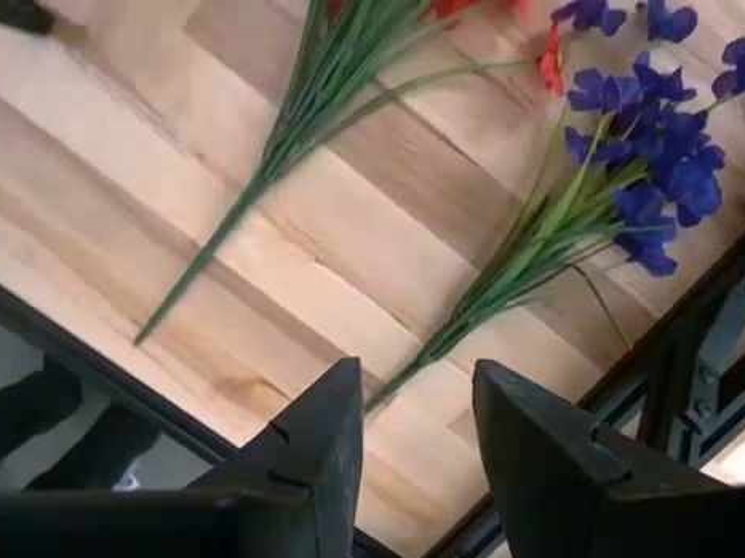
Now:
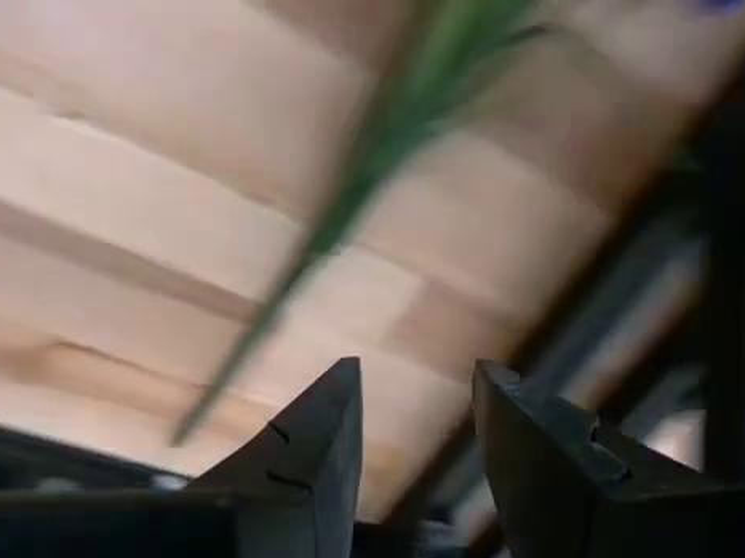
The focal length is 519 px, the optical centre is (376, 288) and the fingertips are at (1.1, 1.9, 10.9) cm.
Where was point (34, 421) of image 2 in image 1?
[223, 426]
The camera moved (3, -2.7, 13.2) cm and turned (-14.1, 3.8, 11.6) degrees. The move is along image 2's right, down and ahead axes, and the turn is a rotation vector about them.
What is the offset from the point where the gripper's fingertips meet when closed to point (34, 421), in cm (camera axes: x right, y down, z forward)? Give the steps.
Same point in image 1: (223, 426)
Lens distortion: small
With the camera's turn undone = (223, 426) rotated by (14.1, -3.8, -11.6) degrees = (210, 328)
Parallax in x = 210 - 34 = 176 px
Pixels from centre = 210 - 376 = -166 px
Depth = (focal length * move right - pixels from centre * move ahead) / parallax = (519 * 3 - (-166) * 13.2) / 176 = (1557 - (-2191.2)) / 176 = 3748.2 / 176 = 21.3 cm
Right of the camera ~ -14.2 cm
Down from the camera ~ 5.5 cm
From the fingertips = (right, down, depth) - fingertips = (-14.2, 5.5, 21.3) - (1.1, 1.9, 10.9) = (-15.3, 3.6, 10.4) cm
Between the fingers? no
